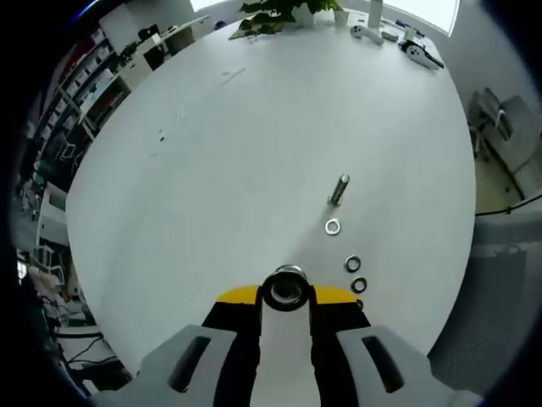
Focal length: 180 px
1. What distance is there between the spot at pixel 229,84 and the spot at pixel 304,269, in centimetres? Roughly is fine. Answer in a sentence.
Going straight from the spot at pixel 229,84 to the spot at pixel 304,269 covers 39 centimetres.
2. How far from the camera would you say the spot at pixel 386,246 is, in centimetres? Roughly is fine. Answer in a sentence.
Relative to the camera, the spot at pixel 386,246 sits at a depth of 19 centimetres.
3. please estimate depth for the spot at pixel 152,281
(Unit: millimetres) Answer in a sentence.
The spot at pixel 152,281 lies at roughly 199 millimetres from the camera.
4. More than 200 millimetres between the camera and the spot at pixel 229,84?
yep
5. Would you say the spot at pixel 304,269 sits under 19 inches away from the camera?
yep
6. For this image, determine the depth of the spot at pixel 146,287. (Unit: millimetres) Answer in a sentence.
The camera is separated from the spot at pixel 146,287 by 196 millimetres.
